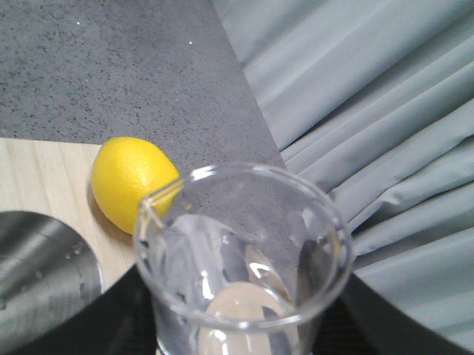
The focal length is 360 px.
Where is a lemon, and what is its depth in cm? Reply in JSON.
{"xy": [130, 168], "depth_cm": 27.3}
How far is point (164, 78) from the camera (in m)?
0.501
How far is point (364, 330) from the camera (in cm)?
6.7
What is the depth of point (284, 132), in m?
0.654
